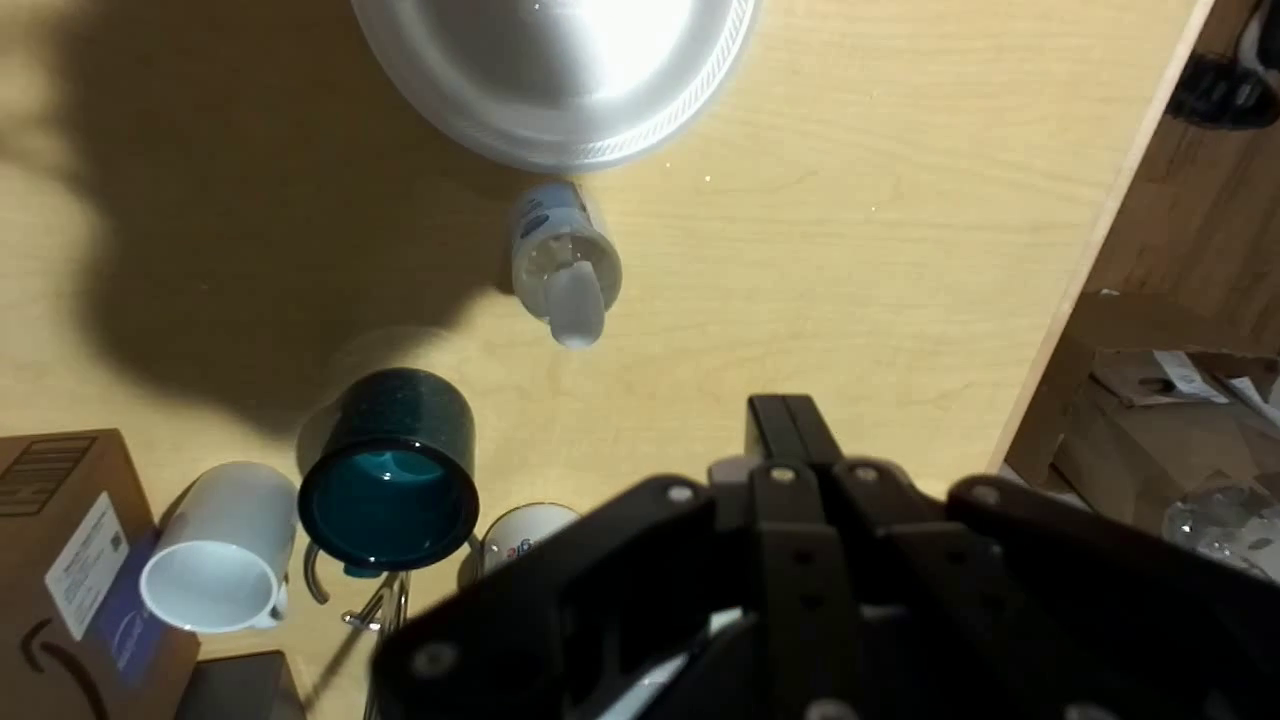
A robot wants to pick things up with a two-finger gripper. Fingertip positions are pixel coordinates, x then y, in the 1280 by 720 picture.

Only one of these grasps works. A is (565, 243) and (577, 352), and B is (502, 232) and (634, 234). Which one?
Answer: A

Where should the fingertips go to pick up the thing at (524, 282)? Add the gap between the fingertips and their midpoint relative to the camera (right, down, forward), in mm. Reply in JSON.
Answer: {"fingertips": [[505, 296], [640, 291]], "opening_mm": 67, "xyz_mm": [-36, -34, 366]}

